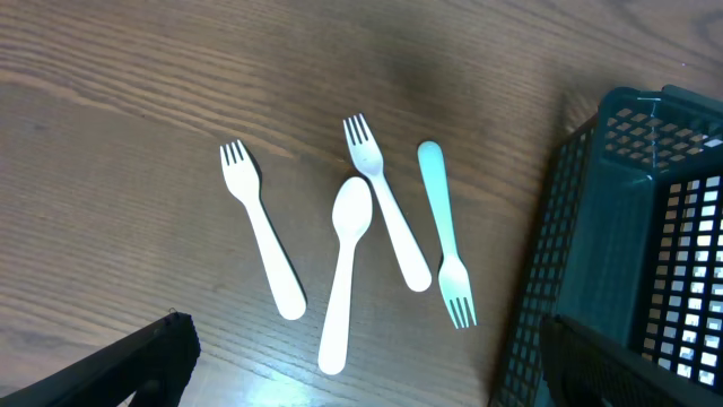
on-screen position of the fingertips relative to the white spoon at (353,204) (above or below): below
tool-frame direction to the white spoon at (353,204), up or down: down
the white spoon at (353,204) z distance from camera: 31 centimeters
